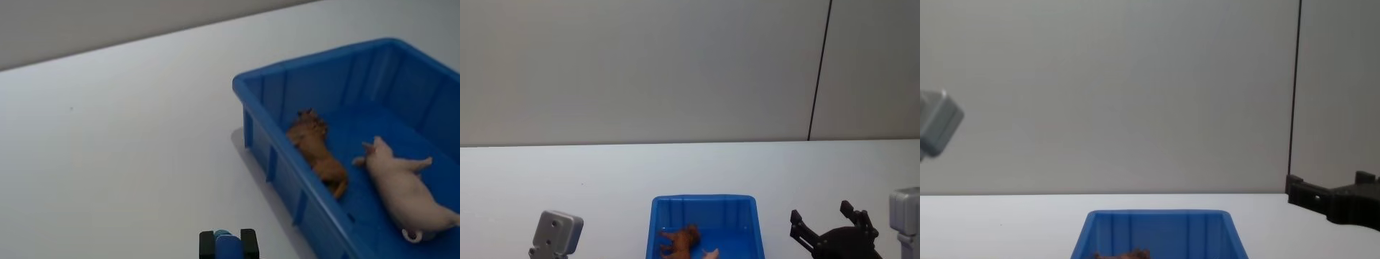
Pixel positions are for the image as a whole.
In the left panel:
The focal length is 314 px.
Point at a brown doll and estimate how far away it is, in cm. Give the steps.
Pixel: (316, 153)
Edges: (297, 118), (348, 184)
Span in the image = √((348 - 297)² + (184 - 118)²) = 83 px
True span ≈ 7.3 cm
Depth = focal length · true span / span in the image = 314 · 7.3 / 83 = 27.6 cm
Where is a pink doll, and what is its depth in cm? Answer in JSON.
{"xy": [404, 191], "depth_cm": 22.5}
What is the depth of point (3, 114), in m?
0.36
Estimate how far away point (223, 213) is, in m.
0.25
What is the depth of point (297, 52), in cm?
43.2
